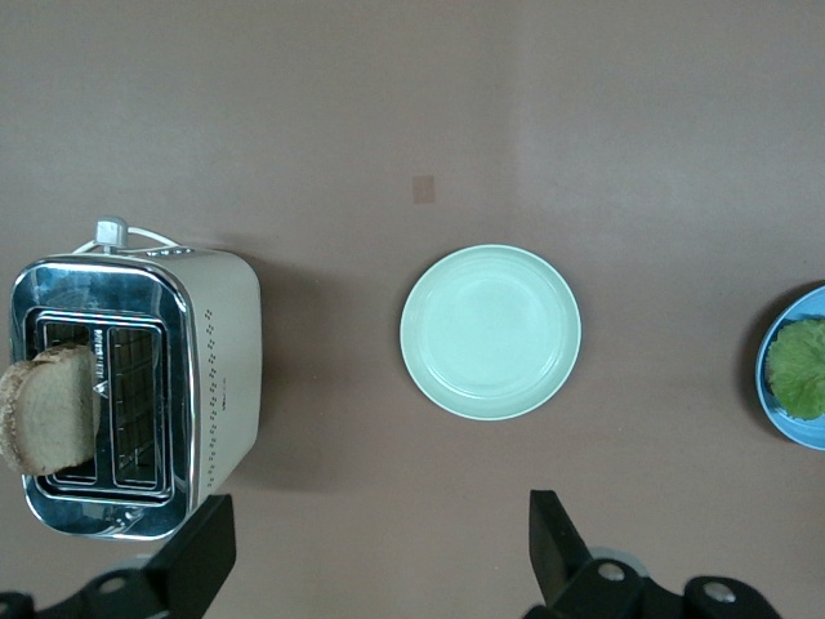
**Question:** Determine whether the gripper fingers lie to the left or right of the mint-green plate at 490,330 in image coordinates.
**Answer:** Left

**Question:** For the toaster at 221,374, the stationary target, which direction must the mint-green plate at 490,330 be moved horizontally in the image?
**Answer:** Left

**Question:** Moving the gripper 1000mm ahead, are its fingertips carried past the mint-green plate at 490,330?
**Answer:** Yep

